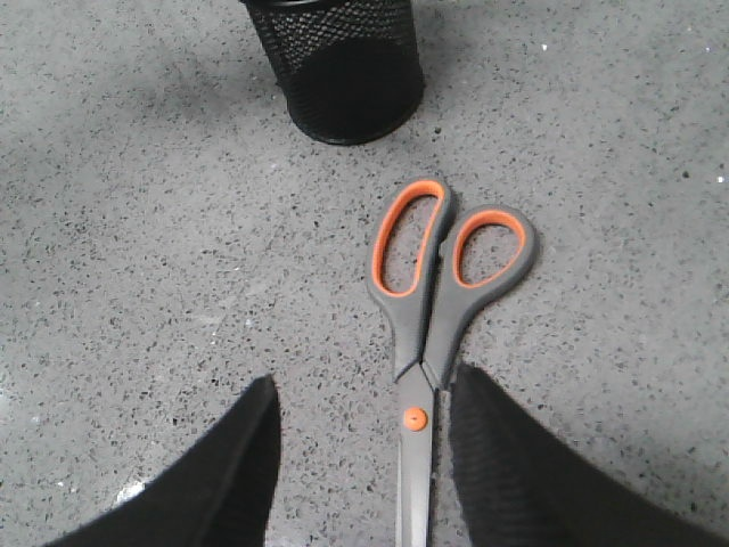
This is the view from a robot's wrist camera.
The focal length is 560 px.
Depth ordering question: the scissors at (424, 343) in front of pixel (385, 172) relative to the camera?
yes

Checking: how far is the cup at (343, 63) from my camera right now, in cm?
28 cm

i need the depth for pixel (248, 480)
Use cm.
8 cm

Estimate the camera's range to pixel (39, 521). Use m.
0.25 m

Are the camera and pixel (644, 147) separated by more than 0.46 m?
no

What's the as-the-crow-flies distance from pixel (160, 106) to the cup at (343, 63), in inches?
6 in

